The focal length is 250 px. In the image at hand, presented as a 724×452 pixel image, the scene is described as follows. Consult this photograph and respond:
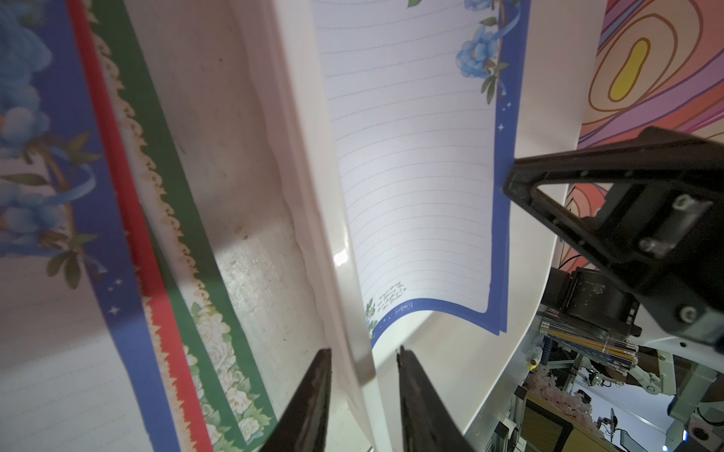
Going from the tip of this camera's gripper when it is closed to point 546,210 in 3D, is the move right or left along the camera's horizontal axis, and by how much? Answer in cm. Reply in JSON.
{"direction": "right", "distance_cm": 9.2}

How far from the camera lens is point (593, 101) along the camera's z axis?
51.7 cm

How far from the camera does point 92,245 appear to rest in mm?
87

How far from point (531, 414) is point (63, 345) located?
65.36 inches

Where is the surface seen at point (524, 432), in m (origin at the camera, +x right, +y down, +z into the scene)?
(0.768, 0.940, 1.203)

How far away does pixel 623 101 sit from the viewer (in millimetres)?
485

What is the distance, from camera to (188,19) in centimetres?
8.9

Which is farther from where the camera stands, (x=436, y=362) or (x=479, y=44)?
(x=436, y=362)

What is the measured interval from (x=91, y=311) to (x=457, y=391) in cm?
24.5

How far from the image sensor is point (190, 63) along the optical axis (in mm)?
93

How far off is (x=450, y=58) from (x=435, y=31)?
0.051 feet

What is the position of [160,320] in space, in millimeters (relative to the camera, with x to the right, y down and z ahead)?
(-85, 38, 106)

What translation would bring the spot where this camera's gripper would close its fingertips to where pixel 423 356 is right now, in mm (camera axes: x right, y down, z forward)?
(57, 70, 146)

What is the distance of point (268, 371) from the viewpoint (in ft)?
0.494

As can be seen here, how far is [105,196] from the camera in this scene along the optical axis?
0.085 meters

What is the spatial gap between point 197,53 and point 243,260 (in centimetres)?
8.3

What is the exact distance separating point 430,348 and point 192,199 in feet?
0.766

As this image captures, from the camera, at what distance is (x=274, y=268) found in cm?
13.7

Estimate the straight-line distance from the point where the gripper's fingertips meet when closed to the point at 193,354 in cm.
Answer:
8.3

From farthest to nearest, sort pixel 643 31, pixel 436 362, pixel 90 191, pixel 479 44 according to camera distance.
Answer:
pixel 643 31 > pixel 436 362 > pixel 479 44 > pixel 90 191

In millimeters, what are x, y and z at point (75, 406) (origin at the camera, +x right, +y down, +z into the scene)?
(-109, 65, 95)

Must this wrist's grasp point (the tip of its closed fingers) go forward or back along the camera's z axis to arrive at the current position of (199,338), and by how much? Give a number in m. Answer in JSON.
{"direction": "forward", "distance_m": 0.023}

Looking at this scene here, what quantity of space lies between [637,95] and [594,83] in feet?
0.237

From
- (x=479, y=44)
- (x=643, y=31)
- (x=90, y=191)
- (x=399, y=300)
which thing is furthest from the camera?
(x=643, y=31)

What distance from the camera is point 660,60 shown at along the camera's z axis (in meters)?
0.432

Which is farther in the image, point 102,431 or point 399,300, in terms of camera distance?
point 399,300
